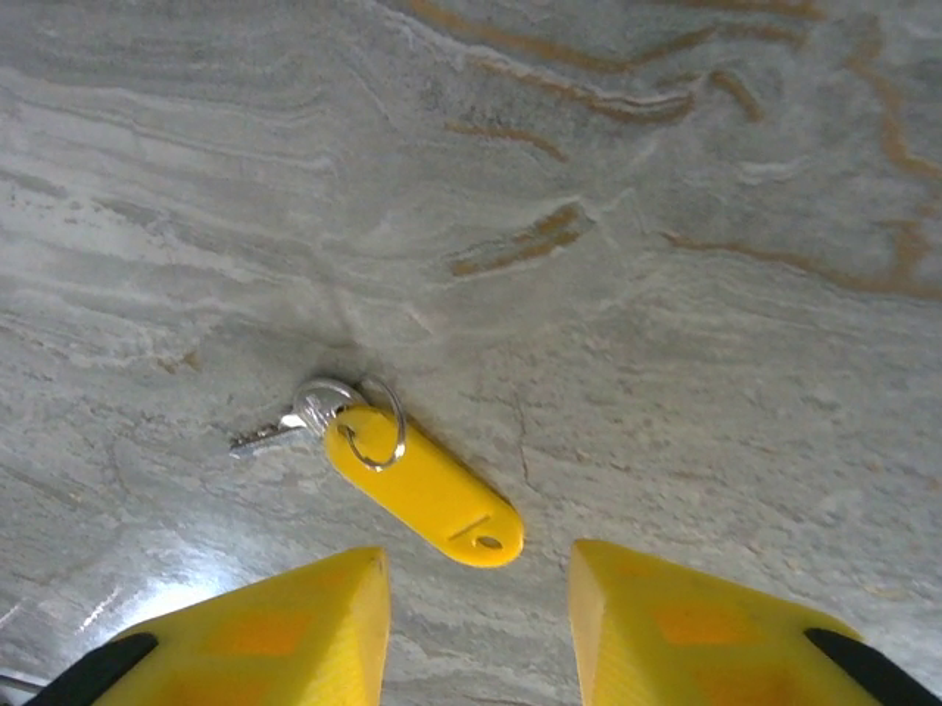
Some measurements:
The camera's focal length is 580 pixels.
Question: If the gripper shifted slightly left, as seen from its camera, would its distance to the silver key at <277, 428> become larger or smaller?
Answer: smaller

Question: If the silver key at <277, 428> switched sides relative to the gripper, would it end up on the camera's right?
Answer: yes

